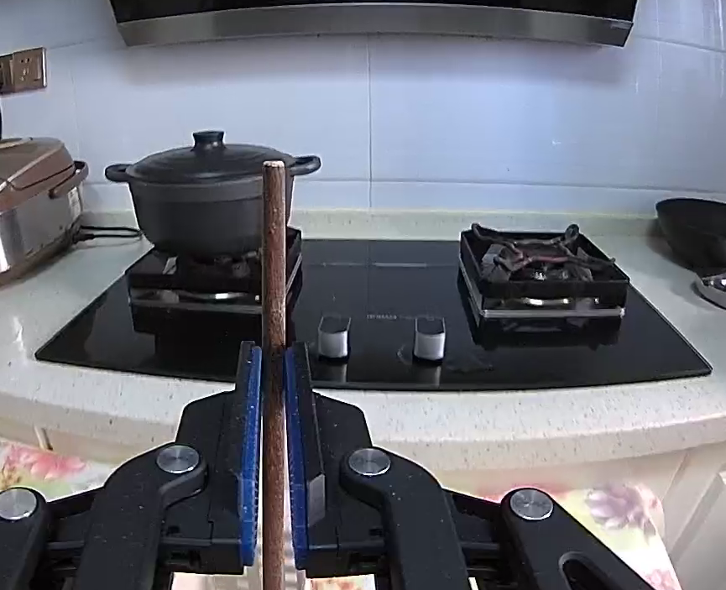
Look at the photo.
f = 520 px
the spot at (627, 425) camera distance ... 44.3 centimetres
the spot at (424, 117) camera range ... 89.9 centimetres
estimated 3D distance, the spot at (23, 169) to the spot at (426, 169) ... 70.7 centimetres
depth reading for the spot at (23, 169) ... 67.7 centimetres
